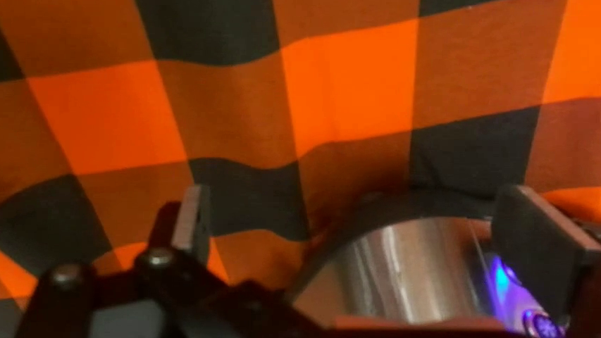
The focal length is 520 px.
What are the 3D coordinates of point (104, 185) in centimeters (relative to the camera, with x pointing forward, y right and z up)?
(18.0, -7.0, -0.6)

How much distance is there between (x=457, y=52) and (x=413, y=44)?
14 mm

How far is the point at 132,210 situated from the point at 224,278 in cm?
5.3

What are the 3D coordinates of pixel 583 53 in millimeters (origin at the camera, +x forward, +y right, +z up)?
(160, 83, 34)

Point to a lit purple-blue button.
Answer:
[545,325]

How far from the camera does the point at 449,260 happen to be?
18.3cm

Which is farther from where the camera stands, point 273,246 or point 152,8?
point 273,246

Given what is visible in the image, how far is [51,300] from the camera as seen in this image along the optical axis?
0.322ft

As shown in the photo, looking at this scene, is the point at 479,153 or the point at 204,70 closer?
the point at 204,70

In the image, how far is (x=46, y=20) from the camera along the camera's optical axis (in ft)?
0.450

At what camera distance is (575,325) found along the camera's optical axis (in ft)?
0.313

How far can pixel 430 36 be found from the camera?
15.2cm

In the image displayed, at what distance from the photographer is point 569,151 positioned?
186mm

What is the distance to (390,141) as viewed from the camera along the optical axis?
0.177 m

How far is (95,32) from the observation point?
14.1 centimetres

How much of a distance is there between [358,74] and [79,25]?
83mm

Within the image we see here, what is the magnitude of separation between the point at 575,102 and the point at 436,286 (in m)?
0.074

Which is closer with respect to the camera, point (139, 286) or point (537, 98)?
point (139, 286)
